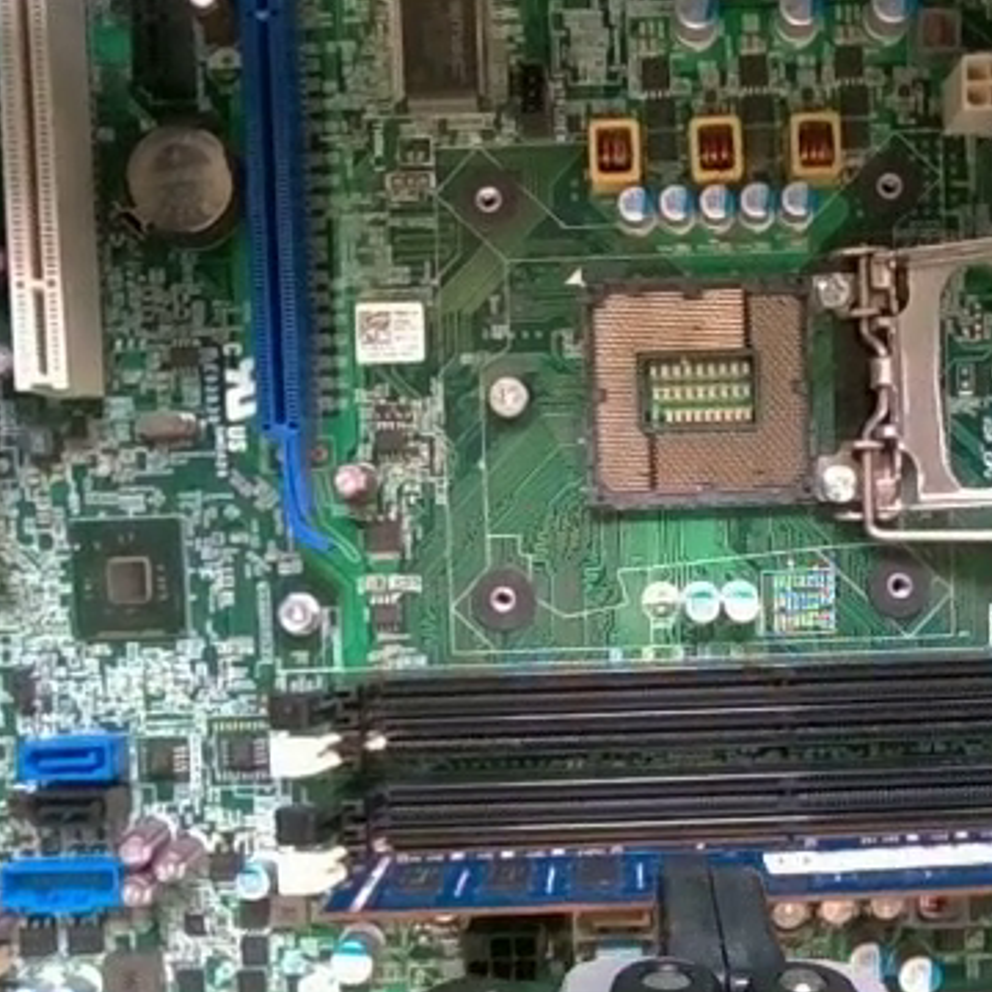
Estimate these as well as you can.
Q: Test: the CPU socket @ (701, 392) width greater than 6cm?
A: No.
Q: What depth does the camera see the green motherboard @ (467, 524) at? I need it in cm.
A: 20.7
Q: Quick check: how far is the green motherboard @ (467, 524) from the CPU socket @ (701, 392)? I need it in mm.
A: 51
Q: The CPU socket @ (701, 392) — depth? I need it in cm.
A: 20.5
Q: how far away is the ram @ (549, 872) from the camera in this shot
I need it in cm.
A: 19.1
